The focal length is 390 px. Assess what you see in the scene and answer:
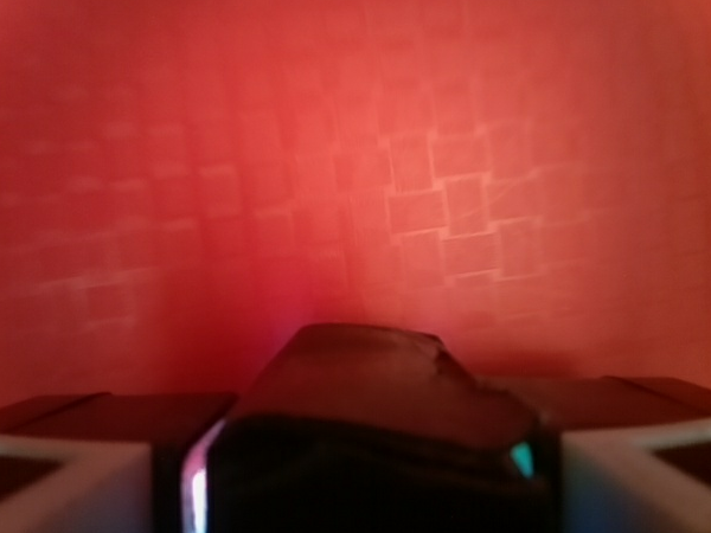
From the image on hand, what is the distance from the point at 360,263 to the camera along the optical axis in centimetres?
8.0

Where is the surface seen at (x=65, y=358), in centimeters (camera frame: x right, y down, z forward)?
(-6.2, 2.0, 7.7)

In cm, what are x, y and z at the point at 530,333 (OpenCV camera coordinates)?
(3.7, 1.4, 8.3)

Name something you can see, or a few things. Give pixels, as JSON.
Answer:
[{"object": "black box", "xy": [373, 449]}]

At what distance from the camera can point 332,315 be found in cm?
8.1

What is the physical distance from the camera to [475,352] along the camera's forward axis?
0.083 metres

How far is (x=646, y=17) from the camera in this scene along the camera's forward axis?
3.16 inches

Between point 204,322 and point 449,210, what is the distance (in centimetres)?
5.6

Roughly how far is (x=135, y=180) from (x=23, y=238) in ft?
0.092

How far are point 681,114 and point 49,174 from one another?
13.6 centimetres

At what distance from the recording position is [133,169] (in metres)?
0.076

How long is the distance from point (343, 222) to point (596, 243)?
5.4 cm

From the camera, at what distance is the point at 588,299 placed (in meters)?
0.084

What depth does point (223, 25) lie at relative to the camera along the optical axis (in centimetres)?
7.5

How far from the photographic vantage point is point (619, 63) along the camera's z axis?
0.264 ft
